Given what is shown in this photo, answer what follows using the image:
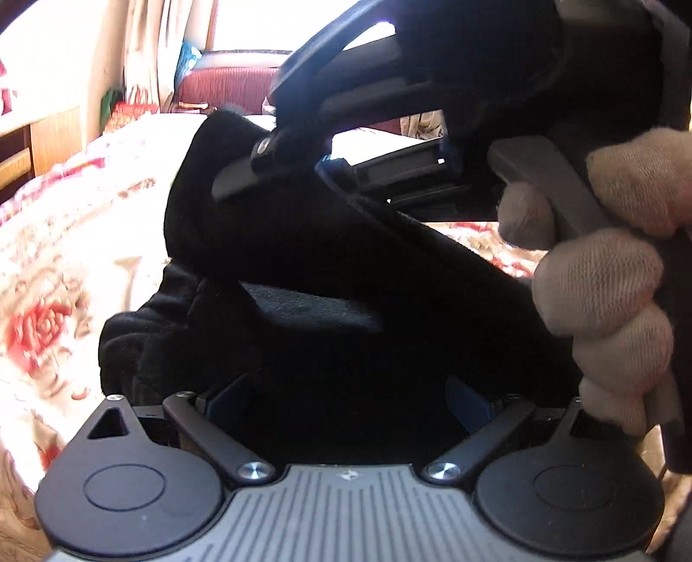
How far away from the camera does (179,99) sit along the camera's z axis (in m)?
1.67

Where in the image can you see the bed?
(65,259)

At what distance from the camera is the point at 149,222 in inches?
13.56

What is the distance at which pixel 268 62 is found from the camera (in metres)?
1.77

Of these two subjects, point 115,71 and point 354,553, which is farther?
point 115,71

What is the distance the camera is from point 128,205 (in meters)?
0.37

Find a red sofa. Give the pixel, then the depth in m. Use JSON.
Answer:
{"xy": [225, 87], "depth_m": 1.714}

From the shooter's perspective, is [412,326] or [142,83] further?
[142,83]

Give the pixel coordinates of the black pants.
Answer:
[302,259]

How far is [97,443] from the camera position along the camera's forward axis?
0.06 metres

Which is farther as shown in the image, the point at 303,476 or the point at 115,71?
the point at 115,71

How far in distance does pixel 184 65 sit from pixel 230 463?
2.51 meters

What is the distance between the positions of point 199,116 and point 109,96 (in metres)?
1.34

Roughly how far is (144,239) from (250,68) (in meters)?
2.12

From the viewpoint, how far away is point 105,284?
0.826ft

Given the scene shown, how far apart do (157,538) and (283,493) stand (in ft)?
0.09

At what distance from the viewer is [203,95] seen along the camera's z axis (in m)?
1.70

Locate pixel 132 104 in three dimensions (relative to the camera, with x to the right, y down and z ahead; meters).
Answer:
(-1.462, -1.333, 1.525)

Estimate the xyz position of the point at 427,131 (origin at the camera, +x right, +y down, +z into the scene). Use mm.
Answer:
(580, -1236, 2089)

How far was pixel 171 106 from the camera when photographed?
163.0 centimetres
